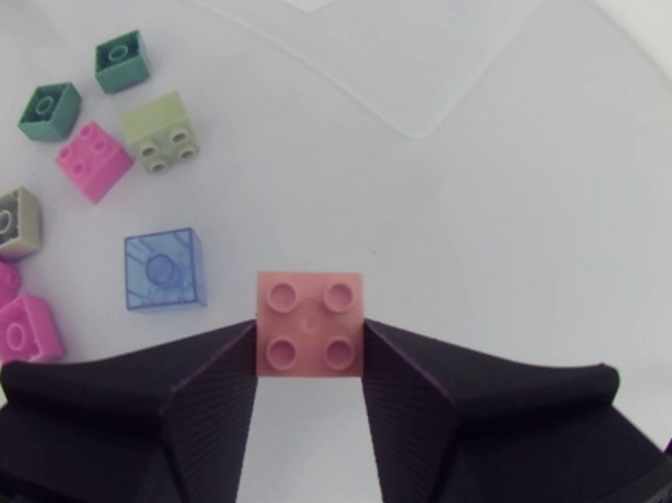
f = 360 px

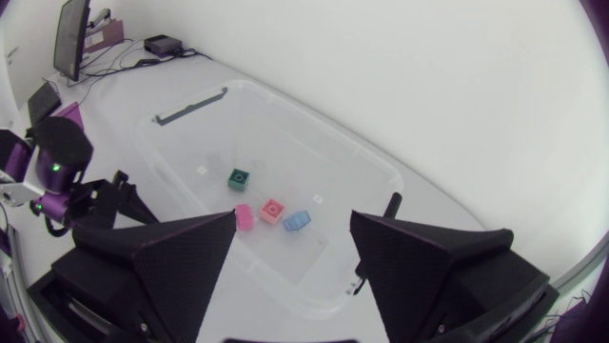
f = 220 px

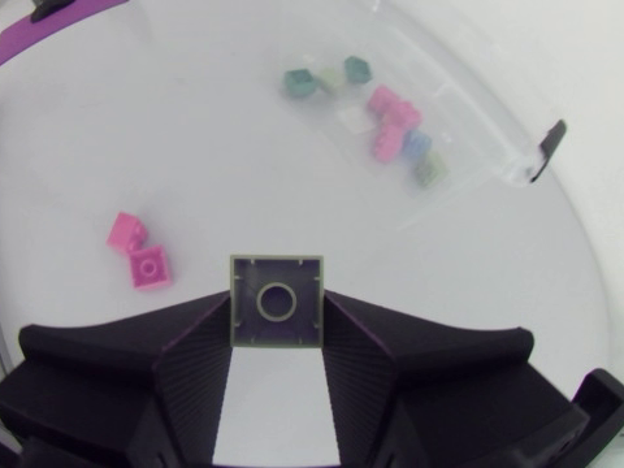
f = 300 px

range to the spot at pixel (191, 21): 36.7 cm
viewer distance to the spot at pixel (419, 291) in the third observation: 28.6 cm
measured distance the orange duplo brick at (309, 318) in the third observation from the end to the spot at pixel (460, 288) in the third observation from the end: 9.9 cm
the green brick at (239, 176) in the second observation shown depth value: 38.0 cm
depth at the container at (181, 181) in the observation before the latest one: 16.9 cm
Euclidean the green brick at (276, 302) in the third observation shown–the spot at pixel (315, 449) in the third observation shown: 20.4 cm
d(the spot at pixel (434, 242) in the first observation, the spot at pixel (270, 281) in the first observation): 10.2 cm
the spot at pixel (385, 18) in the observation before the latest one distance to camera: 39.3 cm
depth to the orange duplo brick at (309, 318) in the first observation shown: 9.9 cm
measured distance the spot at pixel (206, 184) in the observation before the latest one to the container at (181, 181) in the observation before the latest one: 21.8 cm
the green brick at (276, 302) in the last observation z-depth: 9.4 cm
